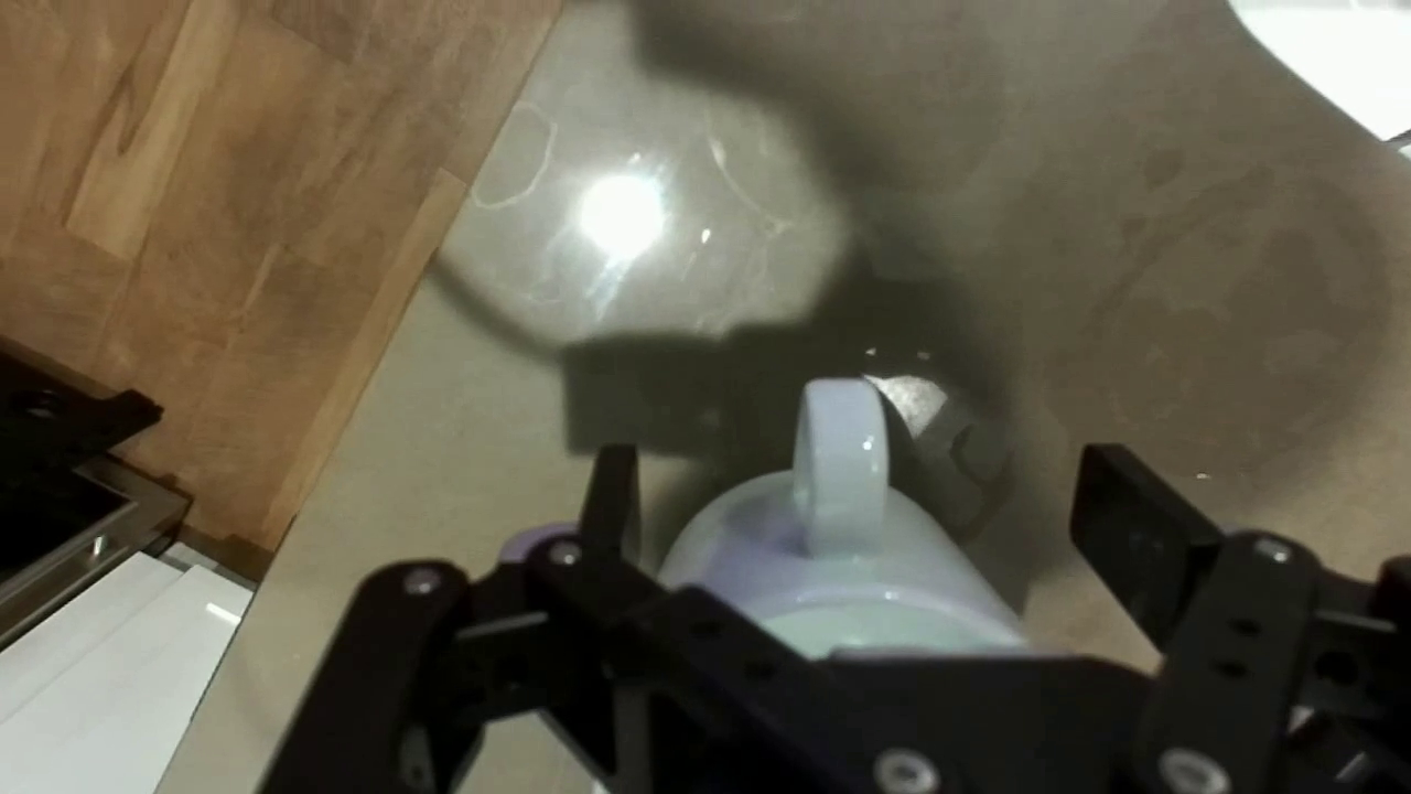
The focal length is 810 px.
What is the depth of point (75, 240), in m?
1.11
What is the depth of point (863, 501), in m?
0.14
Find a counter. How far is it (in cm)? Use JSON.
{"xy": [486, 418], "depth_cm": 19.7}
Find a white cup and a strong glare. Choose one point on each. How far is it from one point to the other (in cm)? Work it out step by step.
White cup: pixel (749, 550), depth ≈ 15.7 cm
Strong glare: pixel (622, 215), depth ≈ 18.1 cm
Difference across the image ≈ 7.6 cm
Depth difference = 18.1 - 15.7 = 2.4 cm
Distance = sqrt(difference across the image^2 + depth difference^2) = sqrt(7.6^2 + 2.4^2) = 8.0 cm
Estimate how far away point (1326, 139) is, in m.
0.17
